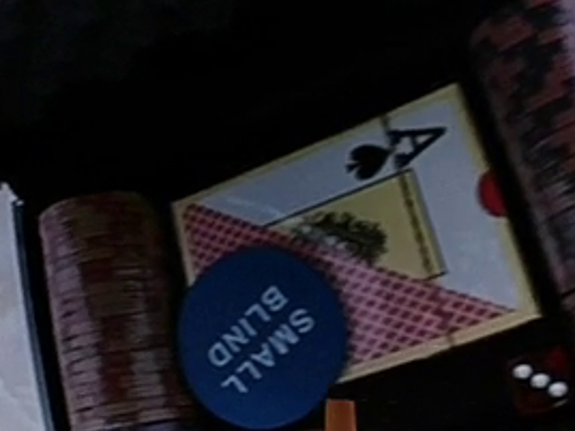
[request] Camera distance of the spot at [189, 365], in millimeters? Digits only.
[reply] 205
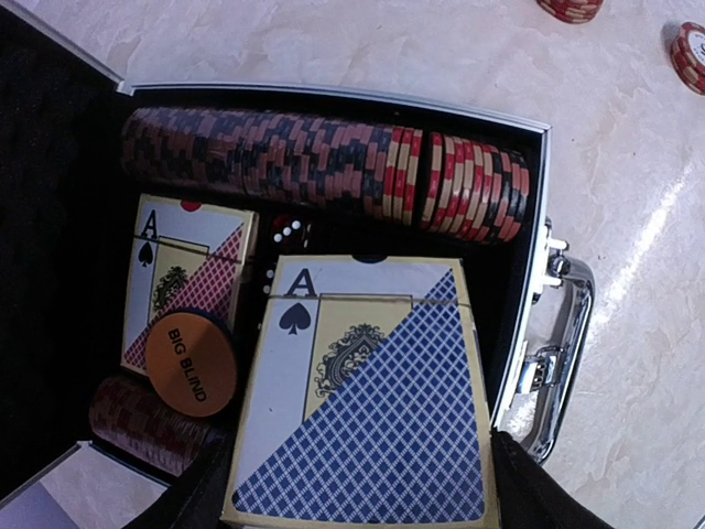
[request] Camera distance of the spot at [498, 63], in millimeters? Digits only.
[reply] 171
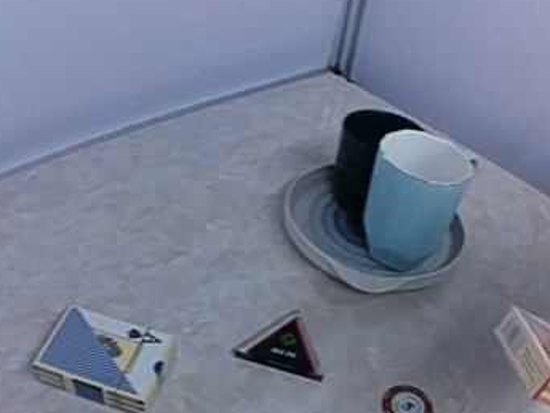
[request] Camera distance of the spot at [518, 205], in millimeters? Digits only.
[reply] 656
